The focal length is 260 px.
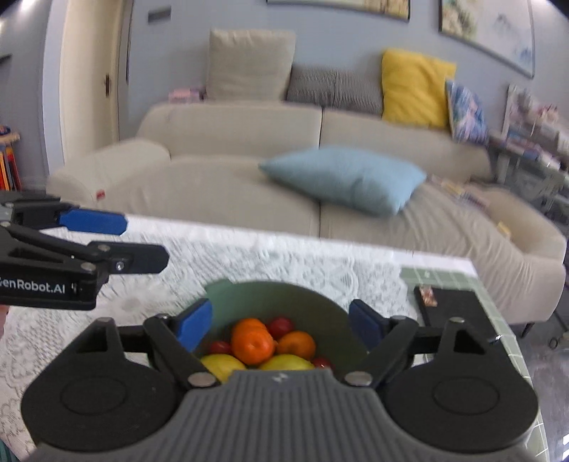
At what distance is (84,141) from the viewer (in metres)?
2.019

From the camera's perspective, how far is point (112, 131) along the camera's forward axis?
242.7 centimetres

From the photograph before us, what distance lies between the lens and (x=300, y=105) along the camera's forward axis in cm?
117.9

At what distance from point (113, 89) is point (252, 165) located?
99.68 inches

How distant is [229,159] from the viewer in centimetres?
109.3

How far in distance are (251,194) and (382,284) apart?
0.455 metres

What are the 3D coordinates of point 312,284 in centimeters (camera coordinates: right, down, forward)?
(5.2, 7.5, 43.9)

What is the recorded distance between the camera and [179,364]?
0.061 m

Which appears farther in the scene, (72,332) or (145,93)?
(145,93)

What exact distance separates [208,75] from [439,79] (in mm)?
1209

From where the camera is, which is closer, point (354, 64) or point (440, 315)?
point (440, 315)

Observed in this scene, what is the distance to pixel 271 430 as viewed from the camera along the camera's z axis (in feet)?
0.133

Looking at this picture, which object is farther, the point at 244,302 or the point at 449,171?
the point at 449,171

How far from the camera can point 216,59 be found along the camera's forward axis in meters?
1.109

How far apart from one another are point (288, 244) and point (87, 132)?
2.705 m

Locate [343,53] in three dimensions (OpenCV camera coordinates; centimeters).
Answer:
(32.7, -96.8, 111.7)

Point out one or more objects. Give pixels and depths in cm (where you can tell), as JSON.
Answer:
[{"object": "lace-covered tabletop", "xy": [285, 259]}, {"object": "green bowl", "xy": [285, 295], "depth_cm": 31.1}]

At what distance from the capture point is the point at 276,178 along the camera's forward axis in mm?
818
